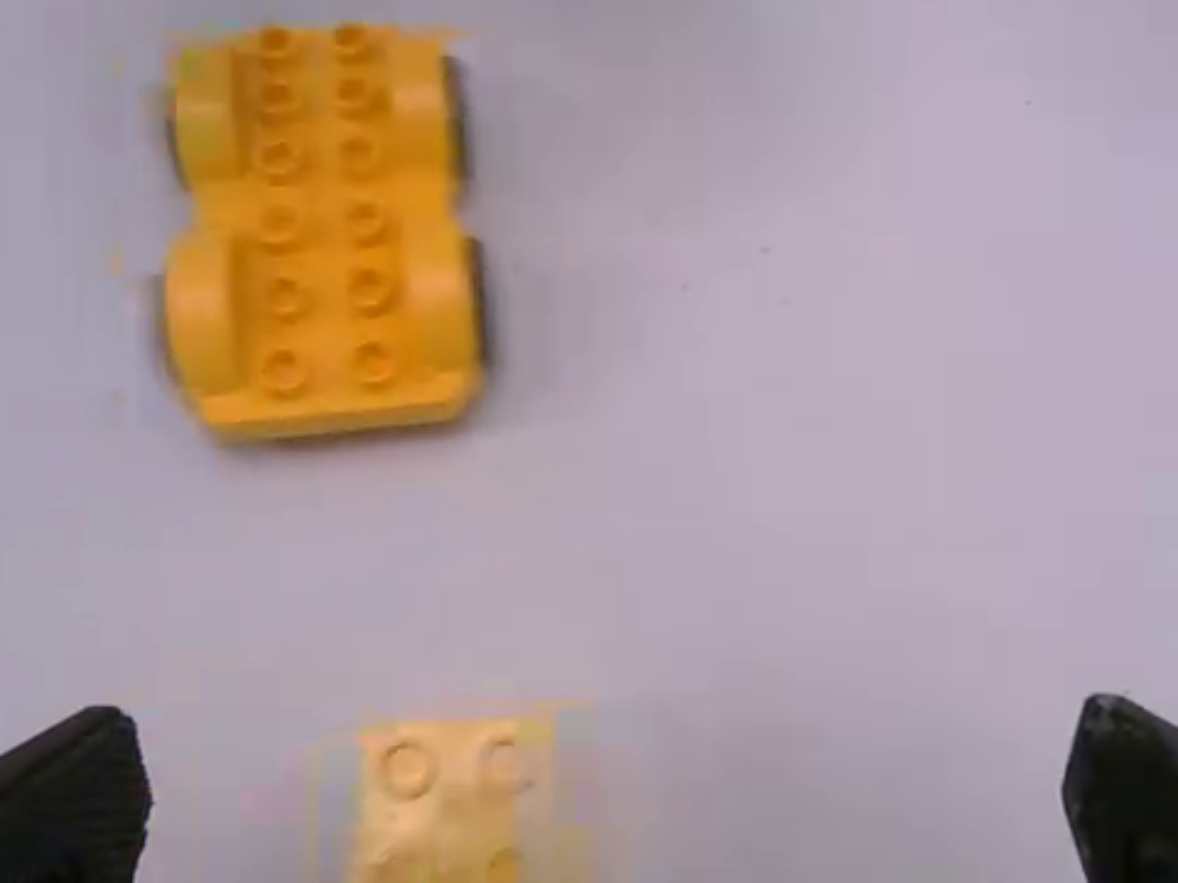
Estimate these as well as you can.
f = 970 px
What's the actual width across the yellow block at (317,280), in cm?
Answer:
5.2 centimetres
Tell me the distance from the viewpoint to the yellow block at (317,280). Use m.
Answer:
0.187 metres
